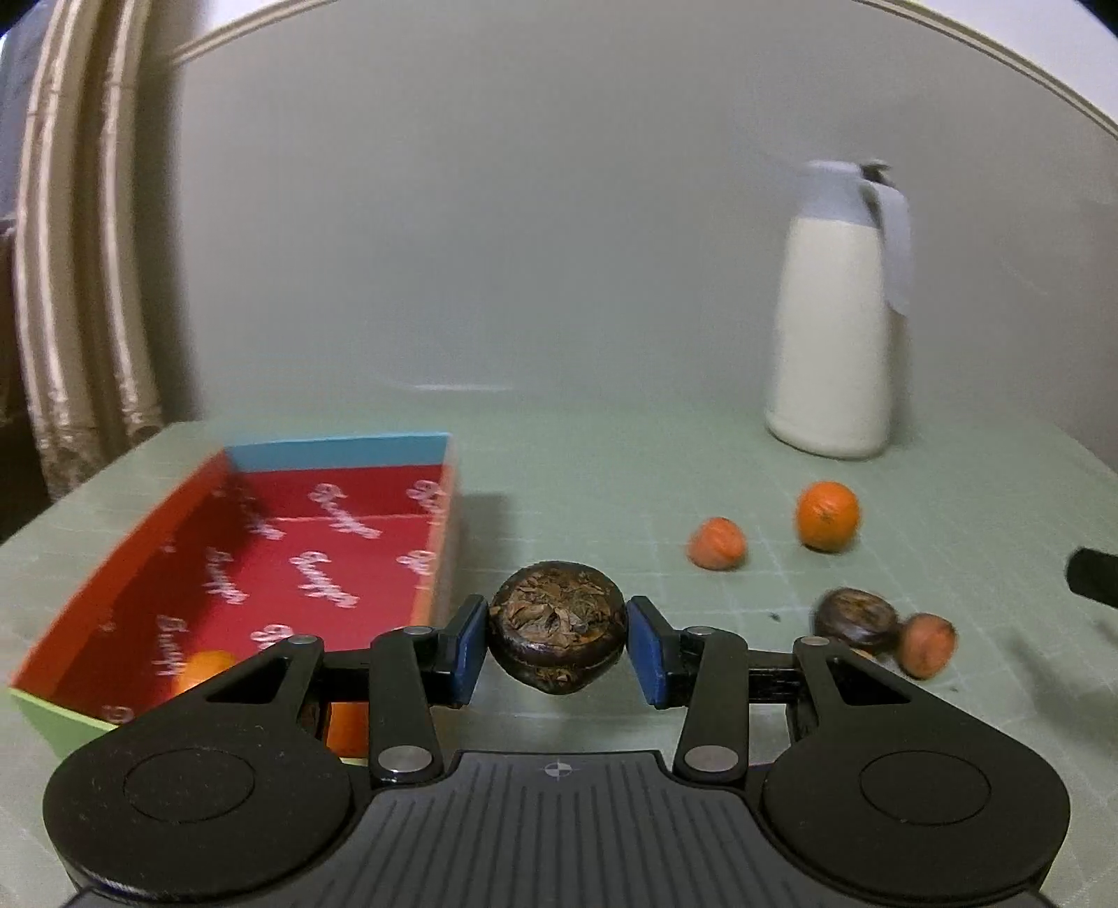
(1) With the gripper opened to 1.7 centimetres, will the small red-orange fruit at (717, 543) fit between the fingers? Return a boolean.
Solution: false
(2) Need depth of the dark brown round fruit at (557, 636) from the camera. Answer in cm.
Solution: 13.0 centimetres or so.
